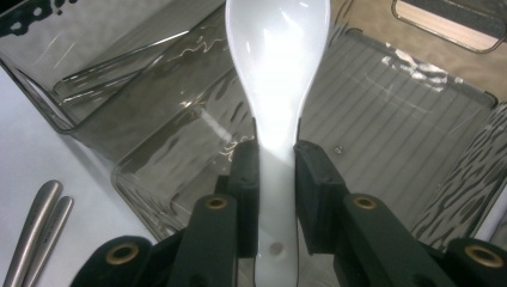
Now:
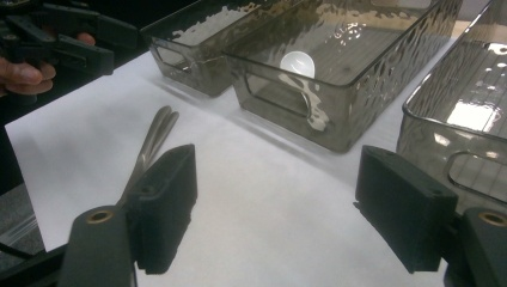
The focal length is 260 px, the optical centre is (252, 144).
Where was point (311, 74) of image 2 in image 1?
[282, 169]
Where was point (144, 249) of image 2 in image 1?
on the gripper
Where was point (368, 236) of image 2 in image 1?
out of view
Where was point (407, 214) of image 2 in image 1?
on the gripper
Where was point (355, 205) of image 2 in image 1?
out of view
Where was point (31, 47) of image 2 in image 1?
out of view
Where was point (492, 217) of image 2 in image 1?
on the gripper
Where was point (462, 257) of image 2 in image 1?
on the gripper
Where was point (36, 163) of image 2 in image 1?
out of view
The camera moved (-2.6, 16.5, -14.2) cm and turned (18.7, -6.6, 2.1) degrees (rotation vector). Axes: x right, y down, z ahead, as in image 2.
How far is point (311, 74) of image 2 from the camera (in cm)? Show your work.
Same point in image 1: (282, 169)
Lens distortion: small
Corrected for the turn = (282, 169) rotated by (-18.7, 6.6, -2.1) degrees = (320, 261)
Disparity in y = 261 − 74 = 187 px
Pixels from centre = 261 − 144 = 117 px
Depth = (focal length × move down − pixels from centre × move ahead) / disparity = (260 × 16.5 − 117 × (-14.2)) / 187 = (4290 − (-1661.4)) / 187 = 5951.4 / 187 = 31.8 cm
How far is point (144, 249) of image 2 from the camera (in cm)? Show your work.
Same point in image 1: it moves with the camera, so can't triangulate
Estimated depth ≈ 6.8 cm
